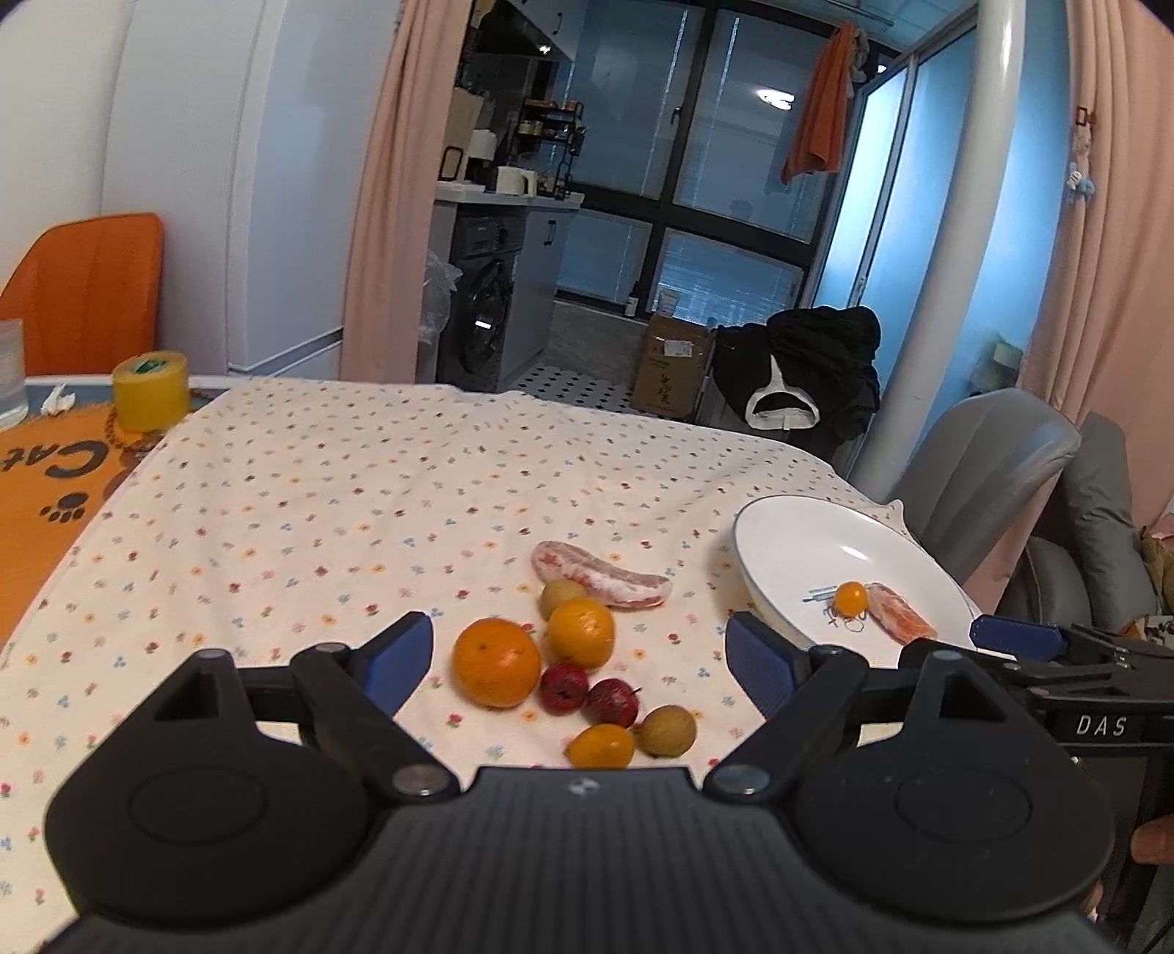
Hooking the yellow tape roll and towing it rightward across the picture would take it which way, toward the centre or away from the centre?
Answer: toward the centre
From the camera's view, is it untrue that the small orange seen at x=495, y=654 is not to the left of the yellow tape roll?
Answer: no
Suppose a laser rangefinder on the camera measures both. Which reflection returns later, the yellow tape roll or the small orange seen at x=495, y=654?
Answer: the yellow tape roll
